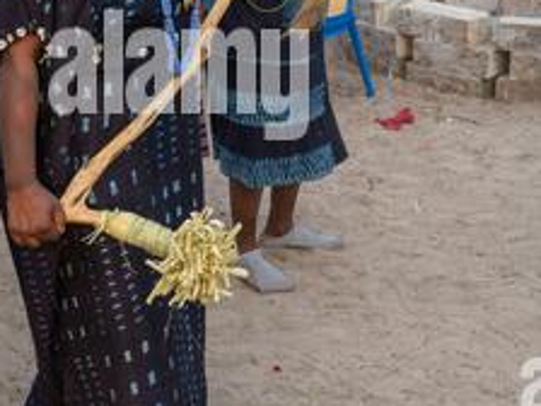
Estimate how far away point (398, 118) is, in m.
6.232
